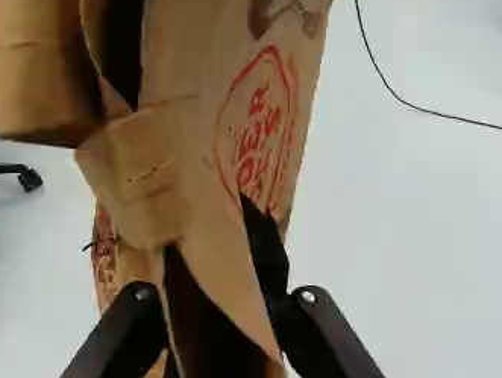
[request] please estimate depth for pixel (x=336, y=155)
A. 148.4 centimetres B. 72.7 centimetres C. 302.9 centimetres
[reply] A. 148.4 centimetres
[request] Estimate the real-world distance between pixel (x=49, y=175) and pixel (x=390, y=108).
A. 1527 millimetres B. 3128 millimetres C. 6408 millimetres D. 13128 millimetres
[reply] A. 1527 millimetres
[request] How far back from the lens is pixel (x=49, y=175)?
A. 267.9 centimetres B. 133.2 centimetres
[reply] B. 133.2 centimetres
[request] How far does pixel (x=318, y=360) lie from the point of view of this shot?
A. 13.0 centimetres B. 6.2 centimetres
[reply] A. 13.0 centimetres
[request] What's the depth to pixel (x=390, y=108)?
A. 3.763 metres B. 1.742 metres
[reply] B. 1.742 metres
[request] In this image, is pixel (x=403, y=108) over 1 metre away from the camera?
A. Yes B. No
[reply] A. Yes
